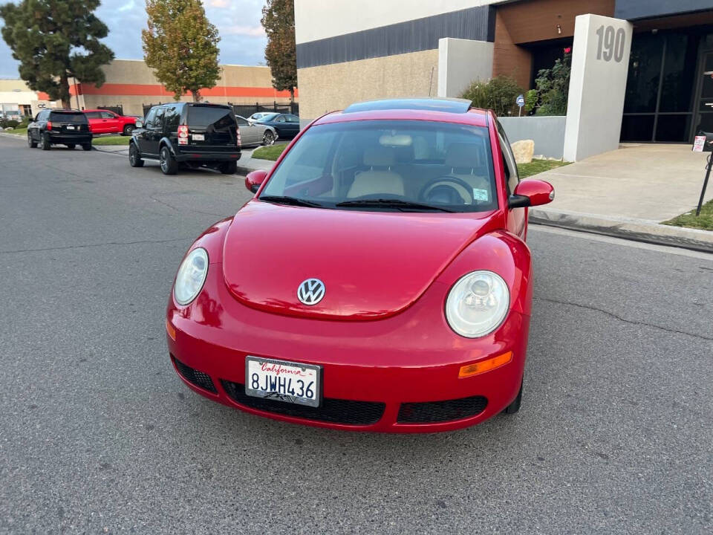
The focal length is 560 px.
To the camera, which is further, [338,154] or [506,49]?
[506,49]

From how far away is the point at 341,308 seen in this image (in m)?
2.39

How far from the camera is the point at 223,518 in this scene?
7.16 ft

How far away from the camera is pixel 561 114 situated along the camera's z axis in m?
14.6

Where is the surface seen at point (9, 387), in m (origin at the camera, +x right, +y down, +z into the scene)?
(-1.99, 0.69, 3.20)

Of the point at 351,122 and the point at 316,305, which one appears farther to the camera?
the point at 351,122

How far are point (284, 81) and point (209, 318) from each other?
1842 inches

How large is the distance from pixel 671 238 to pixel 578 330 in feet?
12.7

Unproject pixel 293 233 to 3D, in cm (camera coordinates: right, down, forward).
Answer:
(-32, -17, 285)

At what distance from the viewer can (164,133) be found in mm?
14117

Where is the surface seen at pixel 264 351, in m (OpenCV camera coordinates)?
(-0.38, 0.35, 2.32)

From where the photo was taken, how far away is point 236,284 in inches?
102

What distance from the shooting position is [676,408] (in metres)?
3.04

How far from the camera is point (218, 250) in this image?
2852 mm

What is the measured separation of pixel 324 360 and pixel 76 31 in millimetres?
51648

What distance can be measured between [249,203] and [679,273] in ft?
14.7

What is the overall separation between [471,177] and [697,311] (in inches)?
97.1

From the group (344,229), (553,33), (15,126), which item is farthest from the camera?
(15,126)

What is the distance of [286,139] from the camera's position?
79.8 ft

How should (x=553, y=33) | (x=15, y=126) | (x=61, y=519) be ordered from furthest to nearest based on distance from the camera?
(x=15, y=126)
(x=553, y=33)
(x=61, y=519)

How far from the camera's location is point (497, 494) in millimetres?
2342

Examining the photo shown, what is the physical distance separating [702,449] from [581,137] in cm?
1201
